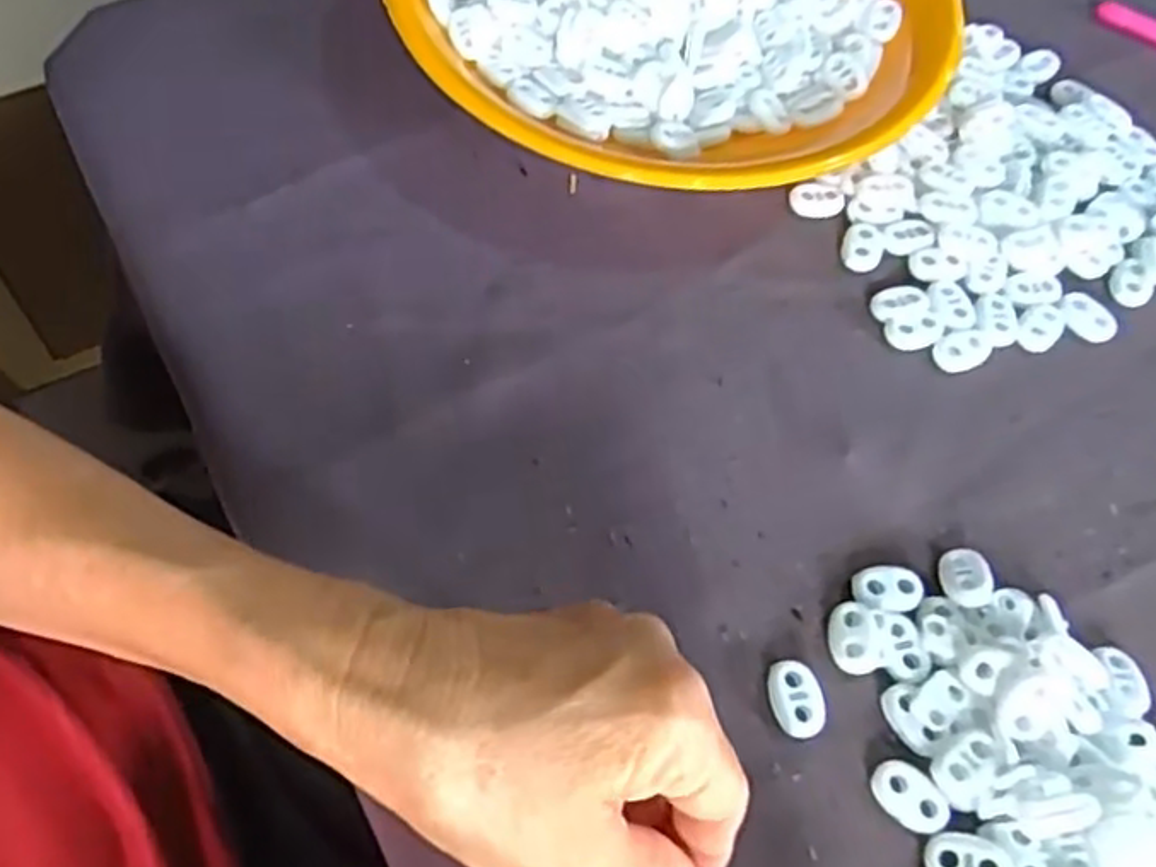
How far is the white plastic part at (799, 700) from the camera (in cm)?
31.2
